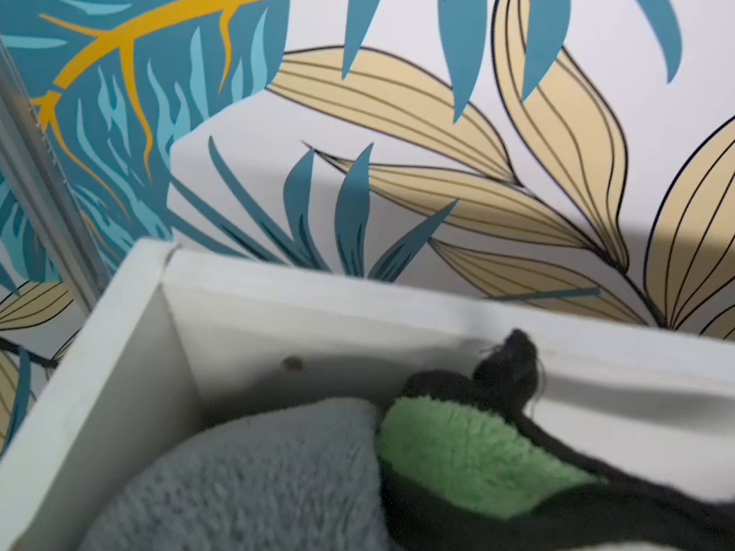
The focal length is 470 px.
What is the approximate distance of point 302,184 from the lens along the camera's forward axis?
0.397 m

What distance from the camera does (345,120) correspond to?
0.351m

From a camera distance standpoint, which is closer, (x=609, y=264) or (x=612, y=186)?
(x=612, y=186)

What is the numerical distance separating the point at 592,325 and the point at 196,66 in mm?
328

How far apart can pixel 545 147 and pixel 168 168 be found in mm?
310

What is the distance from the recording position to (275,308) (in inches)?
4.38

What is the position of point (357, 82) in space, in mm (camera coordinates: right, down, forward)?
(-8, -127, 329)

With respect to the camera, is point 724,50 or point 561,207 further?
point 561,207

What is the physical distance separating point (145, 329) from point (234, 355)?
2.7 centimetres

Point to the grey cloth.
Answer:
(257,533)

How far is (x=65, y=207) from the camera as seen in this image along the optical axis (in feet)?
1.469

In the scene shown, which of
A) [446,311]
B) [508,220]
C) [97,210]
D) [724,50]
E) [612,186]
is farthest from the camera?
[97,210]

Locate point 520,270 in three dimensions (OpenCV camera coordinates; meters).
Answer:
(0.134, -0.004, 0.425)

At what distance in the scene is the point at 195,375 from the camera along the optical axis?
13.9 cm

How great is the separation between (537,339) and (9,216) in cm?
49.1

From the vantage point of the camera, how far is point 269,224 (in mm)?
435

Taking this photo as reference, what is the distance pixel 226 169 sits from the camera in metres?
0.398

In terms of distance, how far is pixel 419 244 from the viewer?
1.386ft
